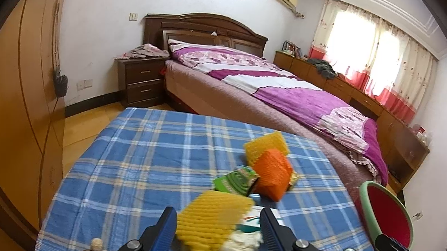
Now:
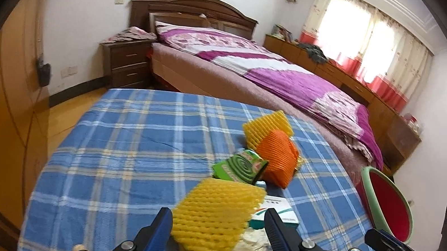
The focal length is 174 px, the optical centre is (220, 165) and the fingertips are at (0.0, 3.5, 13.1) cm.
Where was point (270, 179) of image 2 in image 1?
[264, 193]
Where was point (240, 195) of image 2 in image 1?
[233, 204]
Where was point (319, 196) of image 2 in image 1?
[313, 209]
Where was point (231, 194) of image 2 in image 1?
[225, 203]
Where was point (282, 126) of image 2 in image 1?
[279, 145]
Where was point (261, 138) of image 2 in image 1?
[259, 157]
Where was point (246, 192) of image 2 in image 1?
[238, 202]
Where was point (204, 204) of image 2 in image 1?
[203, 210]
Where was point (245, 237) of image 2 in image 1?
[234, 237]
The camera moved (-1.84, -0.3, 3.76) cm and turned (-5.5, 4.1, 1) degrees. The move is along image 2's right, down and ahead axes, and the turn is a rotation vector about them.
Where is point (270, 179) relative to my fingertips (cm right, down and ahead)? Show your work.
Match in image 1: (264, 193)
Lens distortion: small
Corrected for the turn = (264, 193) rotated by (5.5, -4.1, -1) degrees = (251, 175)
Parallax in x = 251 - 270 = -19 px
Pixels from centre = 251 - 220 = 31 px
Depth = (focal length * move right - pixels from centre * move ahead) / parallax = (174 * (-1.84) - 31 * 3.76) / (-19) = (-320.16 - 116.56) / (-19) = -436.72 / (-19) = 23.0 cm
Right of the camera: about 6.8 cm
Down from the camera: about 1.9 cm
Offset = (right, down, depth) - fingertips = (6.8, 1.9, 23.0) - (0.0, 3.5, 13.1) = (6.8, -1.6, 9.9) cm
Between the fingers? no
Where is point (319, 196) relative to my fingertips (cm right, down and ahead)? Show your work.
Match in image 1: (313, 209)
Lens distortion: too large to triangulate
Depth: about 25.6 cm
Right of the camera: about 16.7 cm
Down from the camera: about 5.1 cm
Offset = (right, down, depth) - fingertips = (16.7, 5.1, 25.6) - (0.0, 3.5, 13.1) = (16.7, 1.6, 12.5) cm
Between the fingers? no
